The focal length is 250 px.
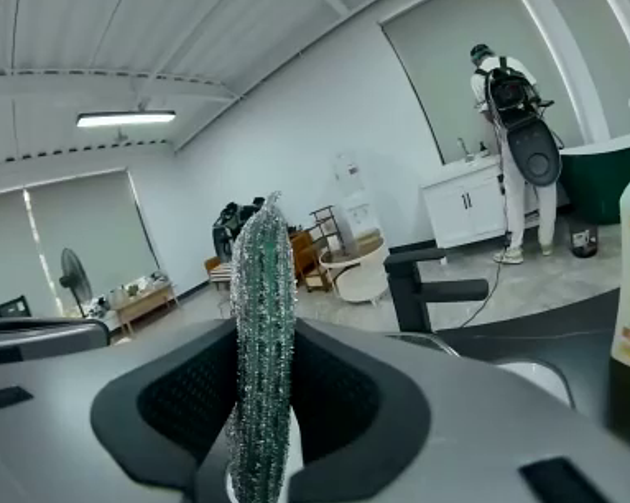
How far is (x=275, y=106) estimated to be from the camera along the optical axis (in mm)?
2870

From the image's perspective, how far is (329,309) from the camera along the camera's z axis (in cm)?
230.5

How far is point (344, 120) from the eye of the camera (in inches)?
103.18

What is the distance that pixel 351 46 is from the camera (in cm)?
222.8

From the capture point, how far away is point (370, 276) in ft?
7.273

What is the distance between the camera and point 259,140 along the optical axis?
316.1cm

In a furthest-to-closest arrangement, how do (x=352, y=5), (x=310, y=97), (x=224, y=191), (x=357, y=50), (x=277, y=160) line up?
(x=224, y=191)
(x=277, y=160)
(x=310, y=97)
(x=357, y=50)
(x=352, y=5)

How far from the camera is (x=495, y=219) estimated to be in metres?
1.925

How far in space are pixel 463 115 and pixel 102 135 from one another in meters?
4.497

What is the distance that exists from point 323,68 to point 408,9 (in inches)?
46.96

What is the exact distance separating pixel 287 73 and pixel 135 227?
130.50 inches

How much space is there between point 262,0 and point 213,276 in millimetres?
3685

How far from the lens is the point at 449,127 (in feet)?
7.301

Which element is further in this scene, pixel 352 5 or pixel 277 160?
pixel 277 160

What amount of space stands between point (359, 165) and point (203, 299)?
9.509 ft

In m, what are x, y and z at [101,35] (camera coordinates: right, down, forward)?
(-1.611, -1.609, 0.978)

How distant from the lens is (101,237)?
2.851 m

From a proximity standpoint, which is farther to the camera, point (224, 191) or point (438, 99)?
point (224, 191)

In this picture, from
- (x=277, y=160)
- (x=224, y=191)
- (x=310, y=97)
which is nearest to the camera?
(x=310, y=97)

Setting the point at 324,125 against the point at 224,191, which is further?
the point at 224,191

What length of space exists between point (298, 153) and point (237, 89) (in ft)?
4.258

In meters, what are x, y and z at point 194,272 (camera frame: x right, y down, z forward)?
(-2.125, 0.434, 4.162)

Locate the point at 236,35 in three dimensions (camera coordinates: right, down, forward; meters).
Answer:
(-0.738, -2.190, 1.819)
